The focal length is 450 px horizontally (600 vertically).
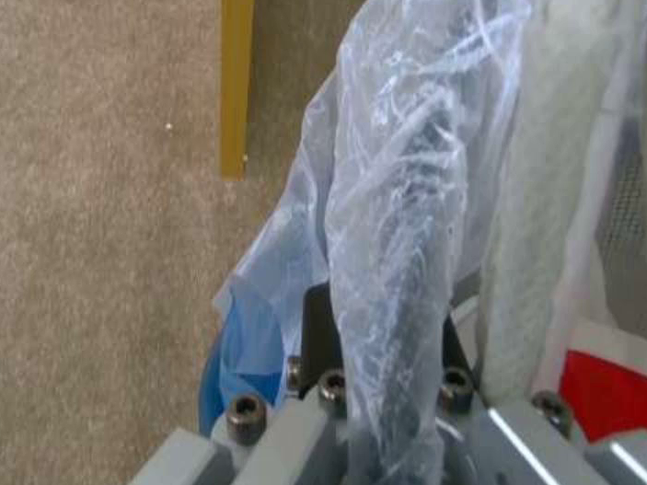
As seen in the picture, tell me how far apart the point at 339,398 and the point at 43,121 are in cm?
47.7

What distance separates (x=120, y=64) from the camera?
50.2 centimetres

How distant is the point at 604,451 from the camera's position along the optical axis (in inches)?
3.19

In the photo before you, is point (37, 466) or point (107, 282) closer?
point (37, 466)

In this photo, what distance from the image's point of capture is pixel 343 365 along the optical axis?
10.7cm

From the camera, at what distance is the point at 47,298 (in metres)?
0.400

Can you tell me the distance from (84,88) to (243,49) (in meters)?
0.223

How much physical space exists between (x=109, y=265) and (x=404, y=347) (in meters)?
0.390

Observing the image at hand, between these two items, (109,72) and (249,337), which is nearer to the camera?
(249,337)

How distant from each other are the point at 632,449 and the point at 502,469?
2.2cm

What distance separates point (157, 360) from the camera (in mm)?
397

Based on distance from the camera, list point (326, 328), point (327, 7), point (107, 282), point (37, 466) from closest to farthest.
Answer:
1. point (326, 328)
2. point (37, 466)
3. point (107, 282)
4. point (327, 7)

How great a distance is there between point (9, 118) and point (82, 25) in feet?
0.376

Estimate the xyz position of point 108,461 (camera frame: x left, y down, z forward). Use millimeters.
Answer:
(175, 133, 357)

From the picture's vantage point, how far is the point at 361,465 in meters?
0.096

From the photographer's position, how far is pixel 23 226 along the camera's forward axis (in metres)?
0.419

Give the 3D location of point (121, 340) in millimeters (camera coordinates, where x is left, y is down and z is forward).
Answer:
(180, 65, 397)

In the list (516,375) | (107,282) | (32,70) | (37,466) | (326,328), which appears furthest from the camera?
(32,70)

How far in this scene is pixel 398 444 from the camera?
0.096 m

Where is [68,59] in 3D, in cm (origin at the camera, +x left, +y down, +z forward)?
(27.5, -14.8, 49.2)

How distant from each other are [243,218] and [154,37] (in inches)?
7.99

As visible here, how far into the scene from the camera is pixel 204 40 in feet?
1.775
